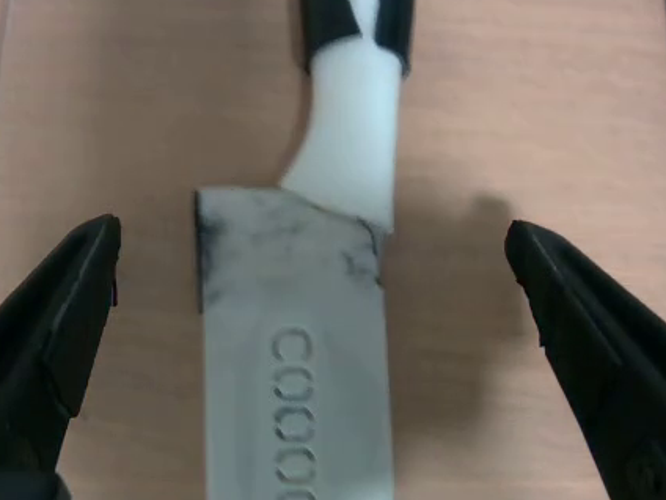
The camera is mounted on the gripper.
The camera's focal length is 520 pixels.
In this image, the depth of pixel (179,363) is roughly 6 inches.
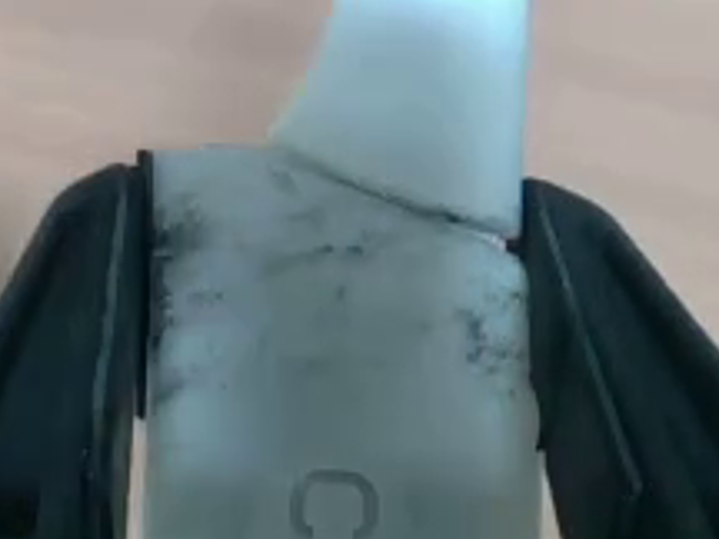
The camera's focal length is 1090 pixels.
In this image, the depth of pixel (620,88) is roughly 25 inches.
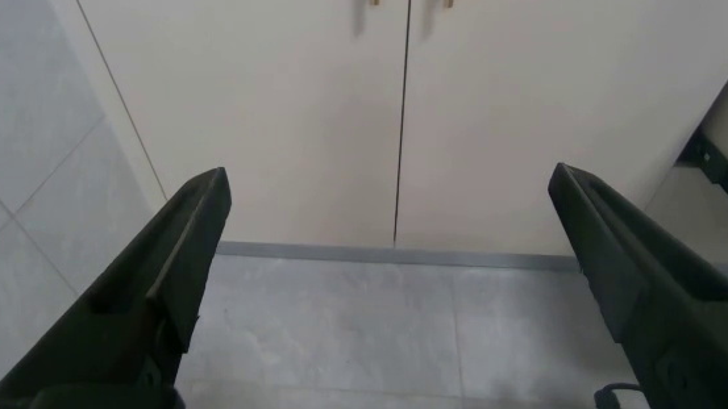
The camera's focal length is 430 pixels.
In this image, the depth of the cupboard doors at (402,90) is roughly 24 inches.
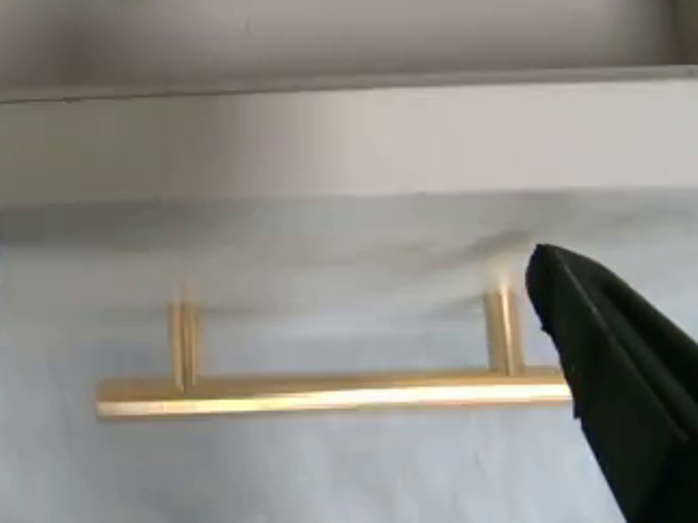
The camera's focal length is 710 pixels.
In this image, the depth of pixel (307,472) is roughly 11 inches.
